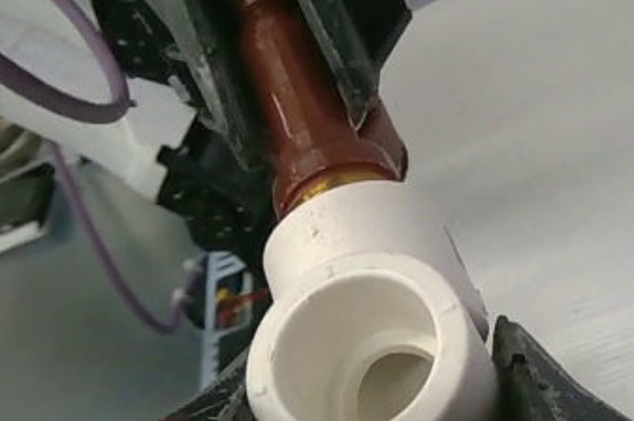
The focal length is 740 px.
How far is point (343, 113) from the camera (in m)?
0.169
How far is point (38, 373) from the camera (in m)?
0.650
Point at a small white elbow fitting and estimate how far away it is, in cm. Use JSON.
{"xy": [371, 374], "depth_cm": 11.1}
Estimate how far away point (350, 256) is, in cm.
12.9
